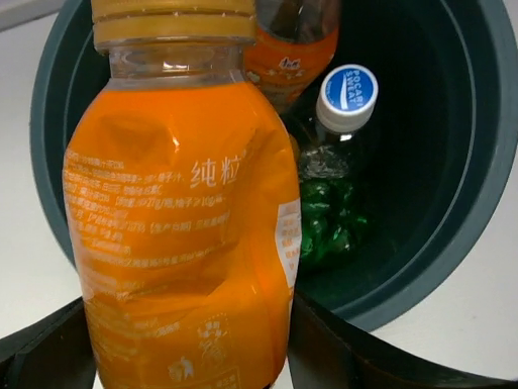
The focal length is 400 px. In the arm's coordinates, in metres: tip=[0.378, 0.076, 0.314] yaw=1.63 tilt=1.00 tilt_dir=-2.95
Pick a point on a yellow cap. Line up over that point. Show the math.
Yellow cap: pixel (120, 20)
Going straight down, the gripper lands at: (193, 297)
Gap right in the picture ≈ -0.001 m
Gap up in the picture ≈ 0.066 m
Picture right, in the arm's axes = (cos(yaw), sin(yaw)) = (cos(1.63), sin(1.63)) = (-0.059, 0.998)
Picture up, in the arm's axes = (-sin(yaw), cos(yaw)) = (-0.998, -0.059)
Move = gap right × picture right + gap up × picture up = -0.001 × (-0.059, 0.998) + 0.066 × (-0.998, -0.059) = (-0.066, -0.005) m
Target = tip + move = (0.378, 0.076) + (-0.066, -0.005) = (0.312, 0.071) m
Distance to move = √((-0.066)² + (-0.005)²) = 0.066 m
Lined up already (within 0.02 m)? 0.066 ≥ 0.02, so no
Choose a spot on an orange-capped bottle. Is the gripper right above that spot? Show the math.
Orange-capped bottle: pixel (181, 191)
Going straight down, the gripper lands at: (193, 297)
Gap right in the picture ≈ 0.012 m (as if seen from straight overhead; perspective puts the point's pixel left of the landing spot)
Gap up in the picture ≈ 0.025 m
Picture right, in the arm's axes = (cos(yaw), sin(yaw)) = (cos(1.63), sin(1.63)) = (-0.059, 0.998)
Picture up, in the arm's axes = (-sin(yaw), cos(yaw)) = (-0.998, -0.059)
Move = gap right × picture right + gap up × picture up = 0.012 × (-0.059, 0.998) + 0.025 × (-0.998, -0.059) = (-0.026, 0.011) m
Target = tip + move = (0.378, 0.076) + (-0.026, 0.011) = (0.352, 0.087) m
Distance to move = √((-0.026)² + 0.011²) = 0.028 m
Lined up (within 0.02 m)? 0.028 ≥ 0.02, so no
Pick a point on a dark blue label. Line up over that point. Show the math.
Dark blue label: pixel (349, 86)
Going straight down, the gripper lands at: (193, 297)
Gap right in the picture ≈ 0.066 m
Gap up in the picture ≈ 0.095 m
Picture right, in the arm's axes = (cos(yaw), sin(yaw)) = (cos(1.63), sin(1.63)) = (-0.059, 0.998)
Picture up, in the arm's axes = (-sin(yaw), cos(yaw)) = (-0.998, -0.059)
Move = gap right × picture right + gap up × picture up = 0.066 × (-0.059, 0.998) + 0.095 × (-0.998, -0.059) = (-0.099, 0.060) m
Target = tip + move = (0.378, 0.076) + (-0.099, 0.060) = (0.279, 0.136) m
Distance to move = √((-0.099)² + 0.060²) = 0.116 m
Lined up already (within 0.02 m)? 0.116 ≥ 0.02, so no
